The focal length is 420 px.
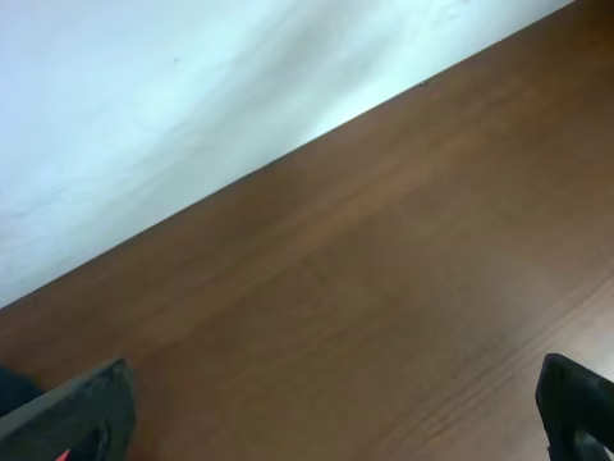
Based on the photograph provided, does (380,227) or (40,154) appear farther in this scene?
(380,227)

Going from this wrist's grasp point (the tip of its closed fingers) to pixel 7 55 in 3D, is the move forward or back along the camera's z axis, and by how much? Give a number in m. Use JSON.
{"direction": "forward", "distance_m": 0.220}

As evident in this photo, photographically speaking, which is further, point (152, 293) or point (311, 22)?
point (152, 293)

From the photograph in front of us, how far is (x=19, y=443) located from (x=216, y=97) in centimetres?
43.1

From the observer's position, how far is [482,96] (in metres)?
0.67

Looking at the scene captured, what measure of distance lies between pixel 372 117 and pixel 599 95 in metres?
0.41

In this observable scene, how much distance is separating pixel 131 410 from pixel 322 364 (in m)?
0.41

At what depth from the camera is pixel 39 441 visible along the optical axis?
69 mm

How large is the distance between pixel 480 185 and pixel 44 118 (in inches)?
20.88

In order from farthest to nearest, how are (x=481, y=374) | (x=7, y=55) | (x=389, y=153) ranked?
(x=389, y=153)
(x=481, y=374)
(x=7, y=55)

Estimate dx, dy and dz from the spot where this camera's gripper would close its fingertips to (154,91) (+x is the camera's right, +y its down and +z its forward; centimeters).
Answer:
(-15.2, -16.6, 31.3)

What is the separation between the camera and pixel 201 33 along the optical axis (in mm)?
387

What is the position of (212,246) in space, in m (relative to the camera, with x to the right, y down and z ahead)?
(-0.122, 0.021, 0.554)

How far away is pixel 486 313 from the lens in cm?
51.2

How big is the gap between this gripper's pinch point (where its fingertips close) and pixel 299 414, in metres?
0.41

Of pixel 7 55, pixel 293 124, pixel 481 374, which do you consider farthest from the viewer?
pixel 293 124

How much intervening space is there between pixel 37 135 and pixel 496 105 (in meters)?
0.63

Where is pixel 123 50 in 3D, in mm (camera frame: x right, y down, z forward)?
(-153, -151, 359)

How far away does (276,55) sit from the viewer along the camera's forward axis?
1.503ft

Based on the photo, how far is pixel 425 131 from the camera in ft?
2.09

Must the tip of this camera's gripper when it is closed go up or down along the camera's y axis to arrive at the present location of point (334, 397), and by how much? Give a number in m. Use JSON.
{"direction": "down", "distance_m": 0.157}

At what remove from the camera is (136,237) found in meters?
0.56

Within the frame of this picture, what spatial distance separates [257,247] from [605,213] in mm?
505

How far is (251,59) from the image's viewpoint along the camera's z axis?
0.44 m

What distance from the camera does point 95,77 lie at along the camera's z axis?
364 mm

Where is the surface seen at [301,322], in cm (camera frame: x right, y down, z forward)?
(-0.6, 11.2, 51.0)
